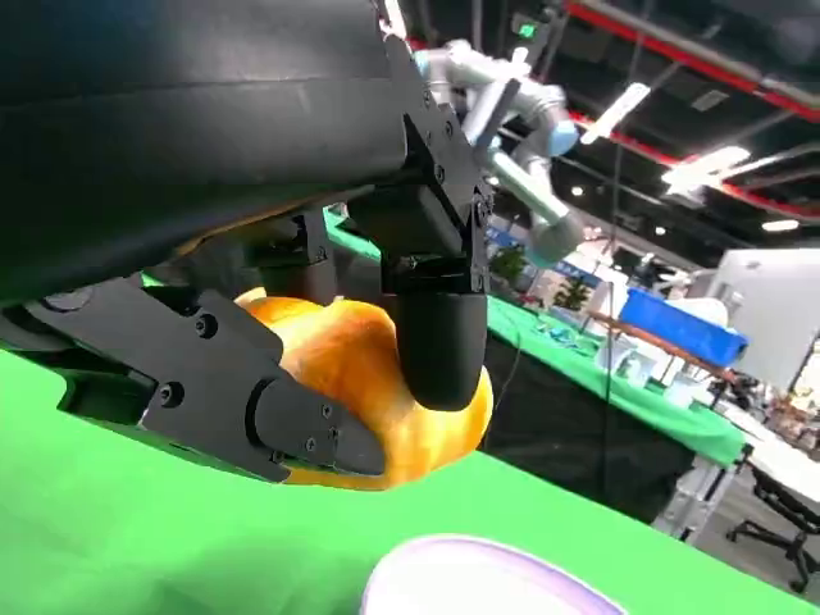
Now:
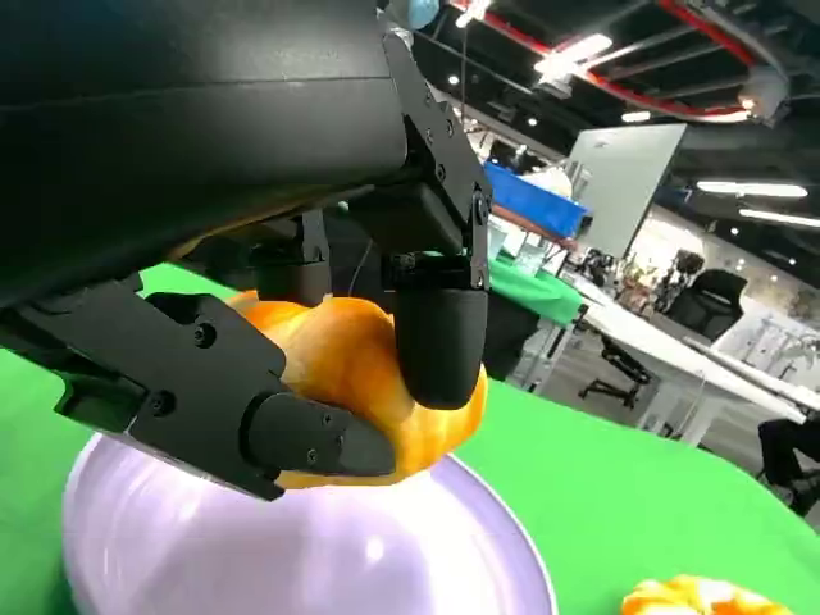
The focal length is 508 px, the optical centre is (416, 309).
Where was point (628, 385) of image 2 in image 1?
[791, 532]
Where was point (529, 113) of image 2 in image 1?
[657, 222]
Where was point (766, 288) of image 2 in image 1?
out of view
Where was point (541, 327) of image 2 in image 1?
[697, 465]
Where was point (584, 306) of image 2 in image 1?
[749, 447]
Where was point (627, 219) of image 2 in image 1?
[790, 346]
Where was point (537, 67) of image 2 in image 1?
[665, 178]
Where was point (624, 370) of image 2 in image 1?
[786, 515]
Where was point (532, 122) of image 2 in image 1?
[660, 231]
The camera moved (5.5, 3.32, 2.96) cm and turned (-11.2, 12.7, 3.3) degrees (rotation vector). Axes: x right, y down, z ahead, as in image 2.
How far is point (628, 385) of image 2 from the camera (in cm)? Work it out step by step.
Same point in image 1: (791, 532)
Lens distortion: small
With the camera's turn undone = (791, 532) rotated by (11.2, -12.7, -3.3) degrees = (632, 388)
Shift in x = 632 - 628 = 4 px, too small to triangulate
Depth by eye: about 394.2 cm
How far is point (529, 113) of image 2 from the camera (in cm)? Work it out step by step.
Same point in image 1: (657, 222)
Lens distortion: small
With the camera's turn undone = (657, 222) rotated by (11.2, -12.7, -3.3) degrees = (531, 115)
Shift in x = 531 - 529 = 2 px, too small to triangulate
Depth by eye: about 619.3 cm
